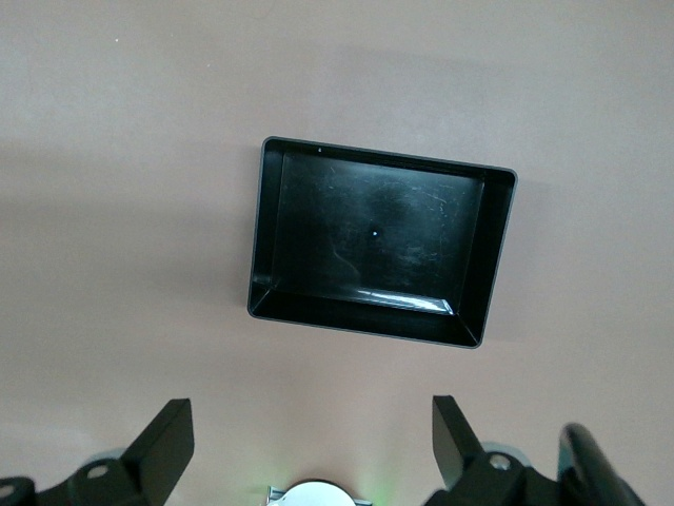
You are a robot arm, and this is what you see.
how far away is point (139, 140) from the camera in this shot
620 millimetres

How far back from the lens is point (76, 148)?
627 millimetres

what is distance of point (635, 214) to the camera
602 millimetres

